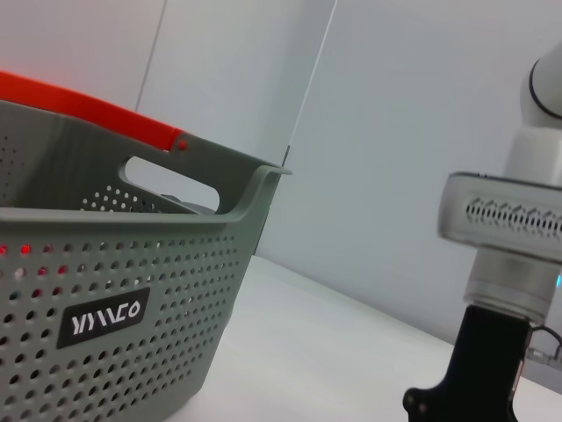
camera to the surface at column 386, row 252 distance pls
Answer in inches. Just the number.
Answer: 35.0
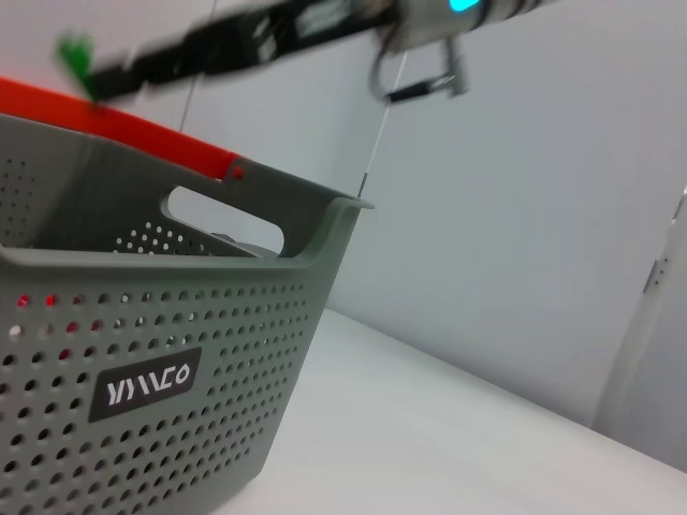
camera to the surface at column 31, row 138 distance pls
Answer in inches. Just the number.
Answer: 18.4
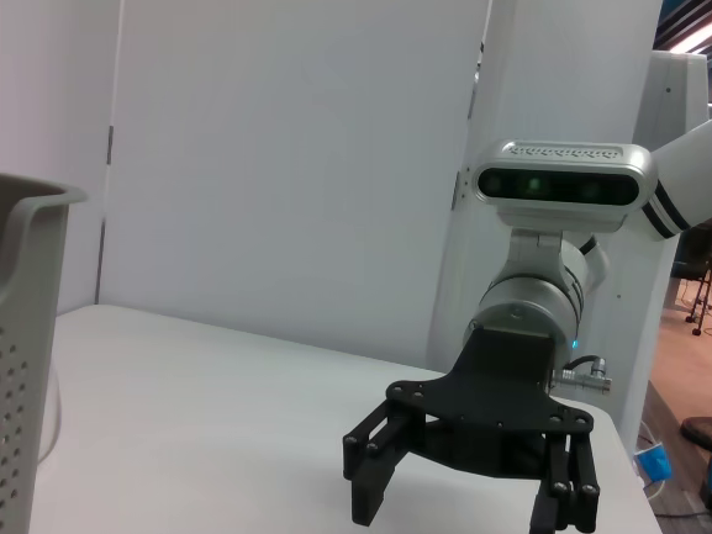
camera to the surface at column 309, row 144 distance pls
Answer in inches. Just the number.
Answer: 33.2
